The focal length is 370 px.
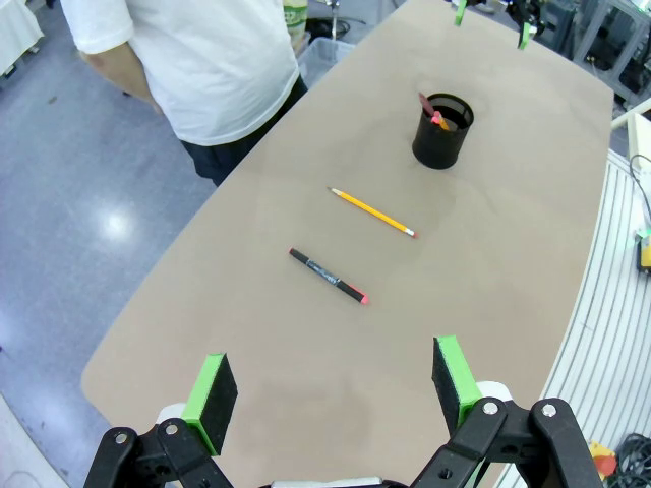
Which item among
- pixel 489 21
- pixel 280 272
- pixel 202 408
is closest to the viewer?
pixel 202 408

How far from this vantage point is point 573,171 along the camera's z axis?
592mm

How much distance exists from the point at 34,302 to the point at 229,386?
80.20 inches

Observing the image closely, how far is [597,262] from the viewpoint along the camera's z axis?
662 mm

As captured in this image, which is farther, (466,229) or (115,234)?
(115,234)

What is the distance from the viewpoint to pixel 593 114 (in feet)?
2.144

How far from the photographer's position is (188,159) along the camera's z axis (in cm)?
176.0

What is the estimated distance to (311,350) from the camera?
19.29 inches

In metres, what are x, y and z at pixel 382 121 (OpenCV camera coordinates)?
(0.100, -0.236, 0.636)

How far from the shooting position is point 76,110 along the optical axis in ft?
6.514

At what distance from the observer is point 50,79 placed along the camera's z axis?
7.146ft

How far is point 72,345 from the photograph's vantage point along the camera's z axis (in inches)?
55.65

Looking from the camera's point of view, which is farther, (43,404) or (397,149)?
(43,404)

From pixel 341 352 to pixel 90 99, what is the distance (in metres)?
2.548

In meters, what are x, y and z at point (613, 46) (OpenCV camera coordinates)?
(1.948, -1.398, 1.665)

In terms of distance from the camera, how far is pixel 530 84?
0.680m

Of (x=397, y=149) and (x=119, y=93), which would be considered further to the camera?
(x=119, y=93)

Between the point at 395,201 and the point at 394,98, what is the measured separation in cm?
23.3

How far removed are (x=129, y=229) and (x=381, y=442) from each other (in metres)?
1.616

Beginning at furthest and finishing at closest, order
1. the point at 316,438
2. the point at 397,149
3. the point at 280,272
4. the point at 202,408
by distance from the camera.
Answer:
the point at 397,149 > the point at 280,272 > the point at 316,438 > the point at 202,408

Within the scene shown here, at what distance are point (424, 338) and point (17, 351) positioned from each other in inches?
79.41

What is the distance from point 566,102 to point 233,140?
2.500 ft

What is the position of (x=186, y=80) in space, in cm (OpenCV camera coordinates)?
(-26.2, -31.7, 60.1)
